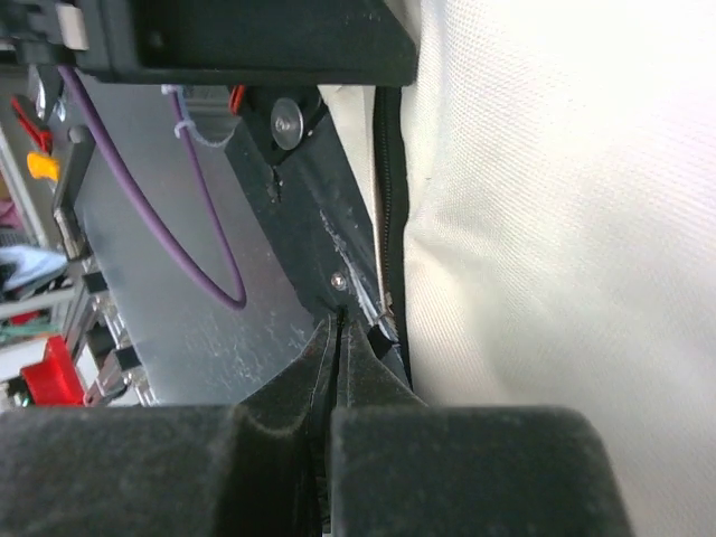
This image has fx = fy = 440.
- Depth check: which is nearer the camera, point column 48, row 228 or point column 340, row 219?
= point column 340, row 219
- depth of point column 121, row 115
Give it in centimetres. No need to be exact.
= 44
- Give me the range from the camera to point column 184, row 233. Give it in centimetres. No need to be exact.
= 41
- depth of point column 2, row 309
Give it in centimetres. No need to be exact.
= 156
- What distance is point column 330, row 47 from the camera at in centimetres? No need to be exact.
= 12
- Estimate how far from the lens point column 365, row 491 is. Give it in centimetres. No need to be exact.
= 3
- distance point column 121, row 115 and point column 365, row 491
Give it in centimetres. No need to be exact.
= 50
